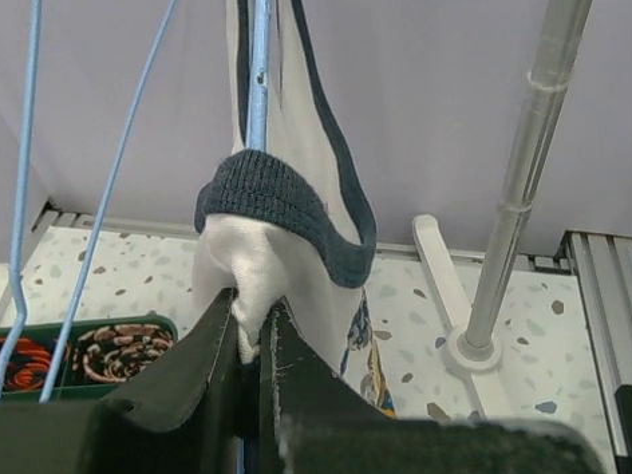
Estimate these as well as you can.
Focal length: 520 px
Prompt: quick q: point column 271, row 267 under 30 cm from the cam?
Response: yes

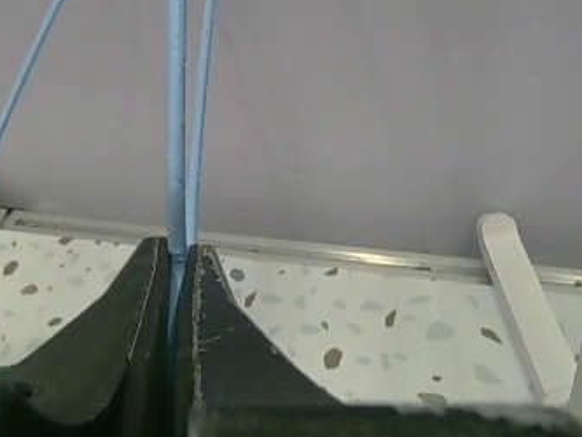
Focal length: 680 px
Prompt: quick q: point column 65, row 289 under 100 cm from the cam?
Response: yes

